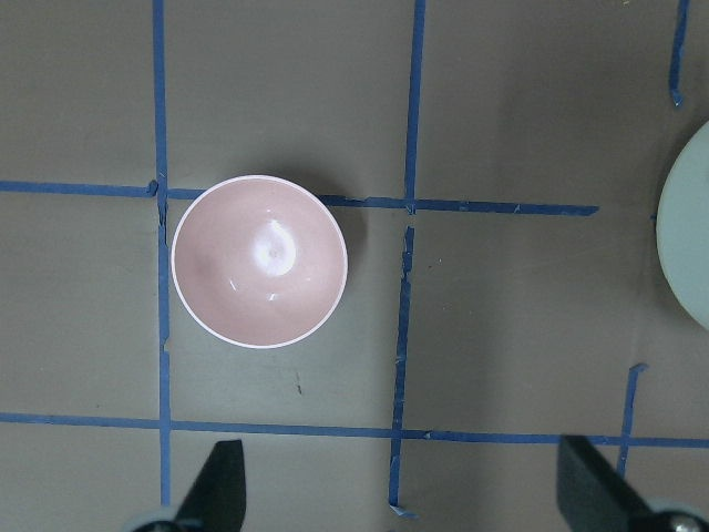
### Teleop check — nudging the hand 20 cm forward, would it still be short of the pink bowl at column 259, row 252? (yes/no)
yes

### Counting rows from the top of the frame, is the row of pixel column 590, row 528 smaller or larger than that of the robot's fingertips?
larger

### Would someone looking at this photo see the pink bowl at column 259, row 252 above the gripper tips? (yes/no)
yes

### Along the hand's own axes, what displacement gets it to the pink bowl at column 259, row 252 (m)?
left: 0.107 m, up: 0.037 m, forward: 0.341 m

